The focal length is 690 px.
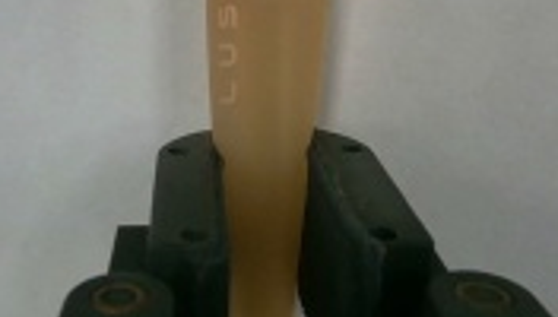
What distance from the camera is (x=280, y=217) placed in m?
0.089

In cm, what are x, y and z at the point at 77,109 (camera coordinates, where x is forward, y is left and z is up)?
(11.2, 3.4, 0.8)

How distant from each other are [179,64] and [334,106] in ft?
0.086

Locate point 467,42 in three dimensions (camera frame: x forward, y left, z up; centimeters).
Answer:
(11.3, -3.0, 1.9)

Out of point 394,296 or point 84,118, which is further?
point 84,118

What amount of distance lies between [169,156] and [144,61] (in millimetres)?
27

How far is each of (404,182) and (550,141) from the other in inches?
0.93

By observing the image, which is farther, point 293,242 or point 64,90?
point 64,90

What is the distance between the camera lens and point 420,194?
0.114 metres

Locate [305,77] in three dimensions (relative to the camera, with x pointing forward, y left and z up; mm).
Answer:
(90, -3, 11)

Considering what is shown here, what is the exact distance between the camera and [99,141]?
113 mm

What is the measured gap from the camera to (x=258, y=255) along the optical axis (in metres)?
0.089

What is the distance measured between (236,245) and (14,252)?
46 millimetres

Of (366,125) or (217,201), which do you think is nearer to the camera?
(217,201)

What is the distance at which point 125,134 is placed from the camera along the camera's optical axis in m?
0.113

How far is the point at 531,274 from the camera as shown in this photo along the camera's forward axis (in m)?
0.115

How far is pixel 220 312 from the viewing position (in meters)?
0.071

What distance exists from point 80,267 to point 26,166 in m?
0.019

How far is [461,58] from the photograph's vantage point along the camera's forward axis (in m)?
0.113

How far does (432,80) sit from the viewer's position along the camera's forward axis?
0.372ft
